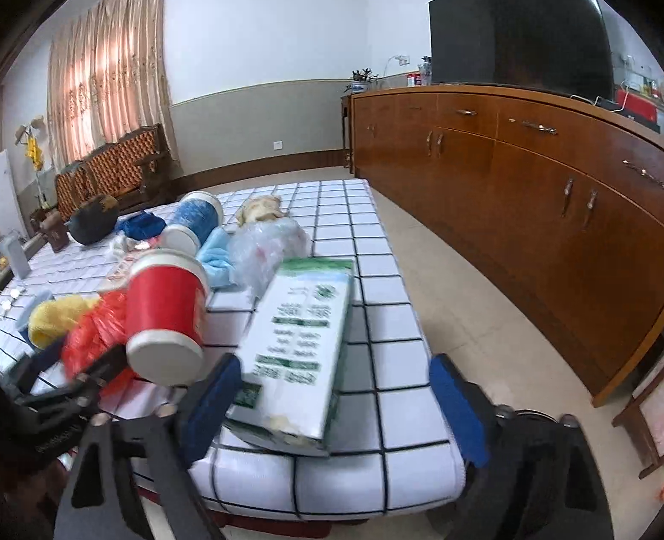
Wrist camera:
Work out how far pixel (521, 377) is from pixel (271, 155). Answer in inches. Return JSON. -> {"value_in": 105.0}
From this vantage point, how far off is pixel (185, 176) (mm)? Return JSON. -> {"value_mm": 2292}
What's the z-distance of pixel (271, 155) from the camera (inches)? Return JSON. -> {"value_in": 96.4}
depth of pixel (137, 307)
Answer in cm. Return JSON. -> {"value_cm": 13.5}
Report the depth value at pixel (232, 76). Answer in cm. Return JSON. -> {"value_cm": 187.5}
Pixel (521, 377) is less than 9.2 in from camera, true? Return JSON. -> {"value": false}
